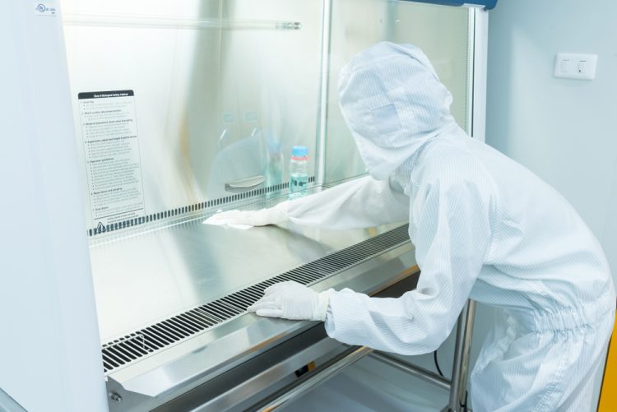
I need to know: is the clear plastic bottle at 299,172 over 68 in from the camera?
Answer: Yes.
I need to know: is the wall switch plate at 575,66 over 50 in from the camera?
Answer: Yes.
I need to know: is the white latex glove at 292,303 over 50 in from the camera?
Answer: Yes.
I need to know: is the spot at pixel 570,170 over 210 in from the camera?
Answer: No.
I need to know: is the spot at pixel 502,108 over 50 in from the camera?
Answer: Yes.
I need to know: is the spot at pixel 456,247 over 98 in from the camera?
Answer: No.
